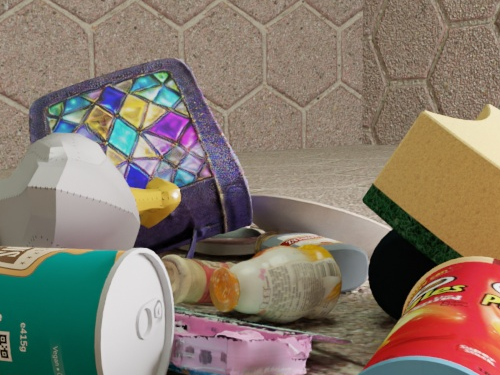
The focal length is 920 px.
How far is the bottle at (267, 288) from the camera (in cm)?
74.7
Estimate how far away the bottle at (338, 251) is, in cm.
93.2
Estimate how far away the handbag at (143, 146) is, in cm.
96.3
